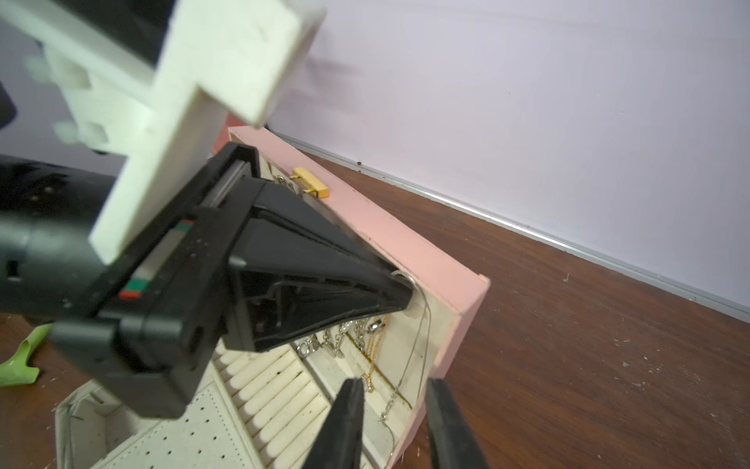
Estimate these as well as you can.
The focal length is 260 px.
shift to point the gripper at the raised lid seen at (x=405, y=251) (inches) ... right 0.4, then up 0.9
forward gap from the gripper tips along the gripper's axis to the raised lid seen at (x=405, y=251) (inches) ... 2.0
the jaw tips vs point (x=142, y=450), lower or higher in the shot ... higher
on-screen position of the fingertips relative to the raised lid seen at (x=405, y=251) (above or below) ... below
